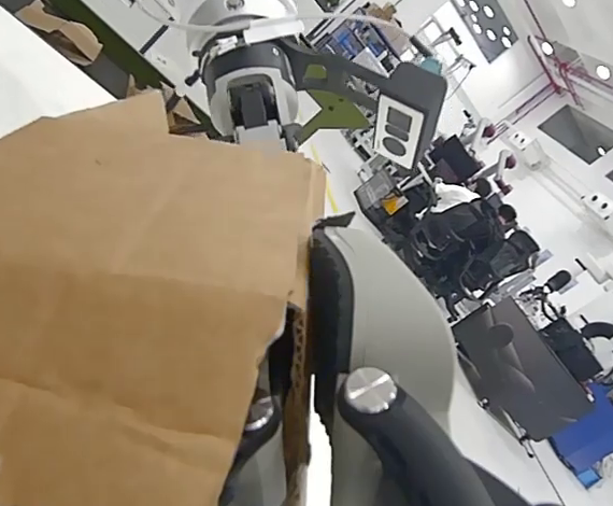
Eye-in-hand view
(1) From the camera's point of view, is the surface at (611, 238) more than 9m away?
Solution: No
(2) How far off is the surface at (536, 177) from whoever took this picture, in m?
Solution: Roughly 6.683m from the viewpoint.
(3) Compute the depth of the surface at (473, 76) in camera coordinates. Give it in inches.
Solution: It's roughly 260.1in from the lens.
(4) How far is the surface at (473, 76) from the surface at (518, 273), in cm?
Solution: Close to 373.2cm.
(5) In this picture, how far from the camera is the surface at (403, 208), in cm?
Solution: 391.2cm.
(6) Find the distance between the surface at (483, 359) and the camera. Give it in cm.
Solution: Somewhere near 393.1cm.
